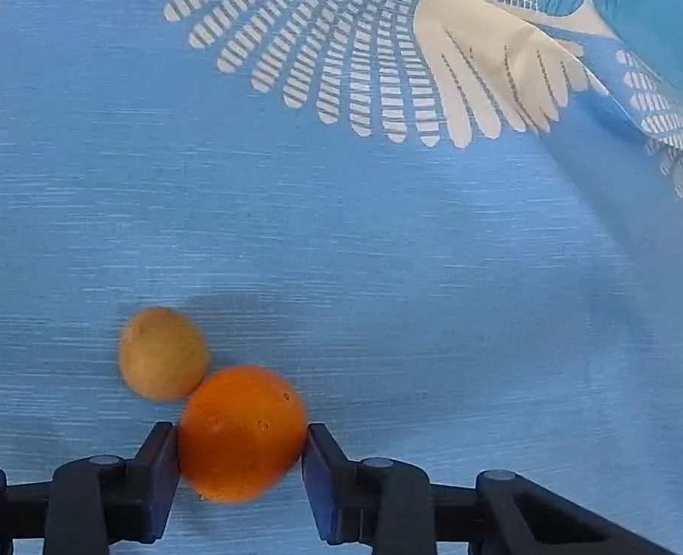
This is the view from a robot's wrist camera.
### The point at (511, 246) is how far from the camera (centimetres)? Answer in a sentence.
In camera coordinates, the point at (511, 246) has a depth of 22.9 centimetres.

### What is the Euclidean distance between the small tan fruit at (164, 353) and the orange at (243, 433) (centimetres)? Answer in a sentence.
Going straight from the small tan fruit at (164, 353) to the orange at (243, 433) covers 3.8 centimetres.

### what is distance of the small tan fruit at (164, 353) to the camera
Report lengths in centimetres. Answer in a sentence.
In this image, the depth of the small tan fruit at (164, 353) is roughly 15.2 centimetres.

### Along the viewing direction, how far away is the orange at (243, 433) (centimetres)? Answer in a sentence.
In this image, the depth of the orange at (243, 433) is roughly 13.0 centimetres.

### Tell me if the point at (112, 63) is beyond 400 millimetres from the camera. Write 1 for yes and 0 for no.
0

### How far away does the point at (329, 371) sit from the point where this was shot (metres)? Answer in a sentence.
The camera sees the point at (329, 371) at a depth of 0.186 metres.

